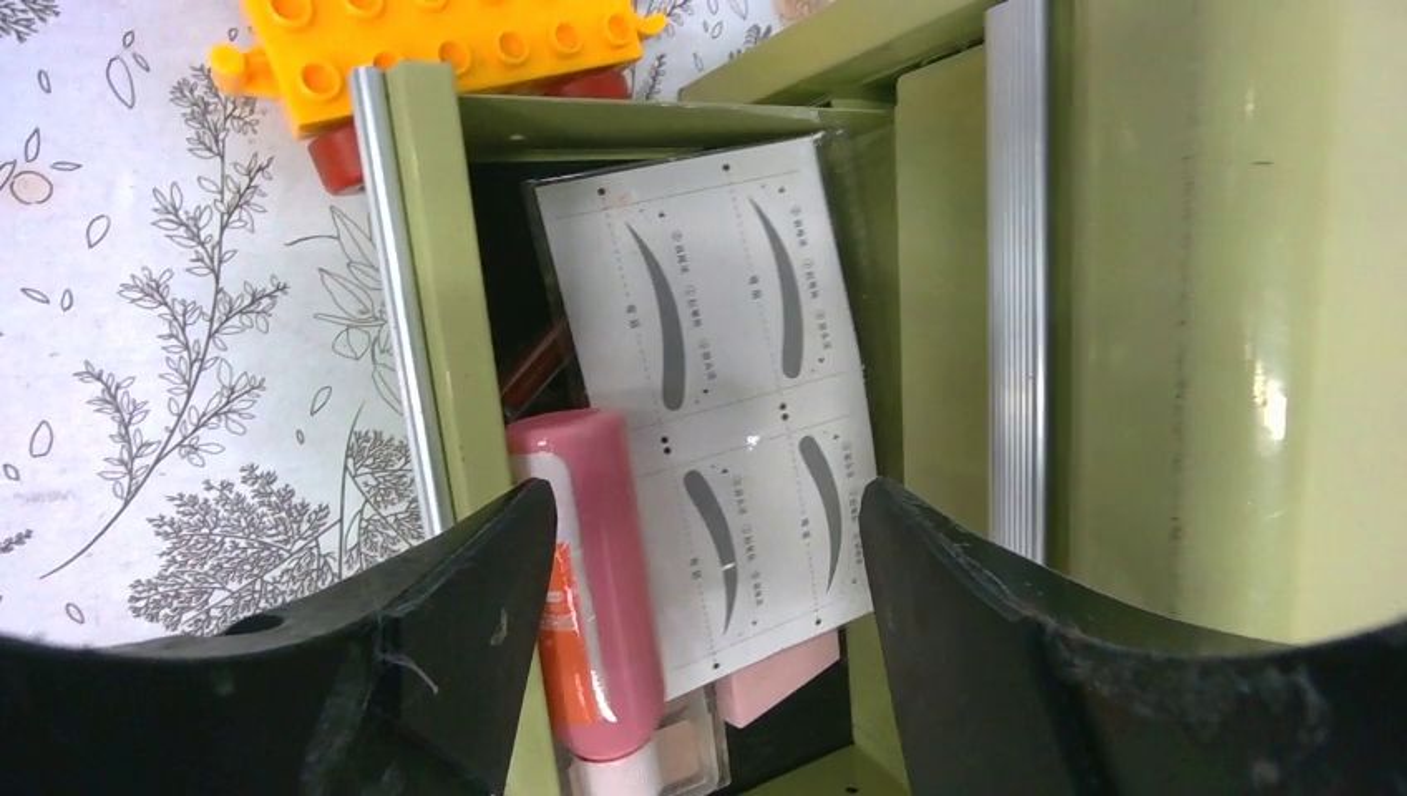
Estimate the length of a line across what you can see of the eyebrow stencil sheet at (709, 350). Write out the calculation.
Physical size: about 15.1 cm
Opposite edges: (677, 162), (763, 659)
Size in pixels = sqrt((763 - 677)^2 + (659 - 162)^2) = 504 px
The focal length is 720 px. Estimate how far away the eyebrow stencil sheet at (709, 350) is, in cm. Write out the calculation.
Distance = focal length * physical size / size in pixels = 720 * 15.1 / 504 = 21.6 cm
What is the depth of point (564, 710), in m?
0.170
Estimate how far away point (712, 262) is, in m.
0.205
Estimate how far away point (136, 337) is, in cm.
17.6
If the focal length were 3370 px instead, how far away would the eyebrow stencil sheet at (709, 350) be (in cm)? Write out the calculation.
Distance = focal length * physical size / size in pixels = 3370 * 15.1 / 504 = 101.0 cm
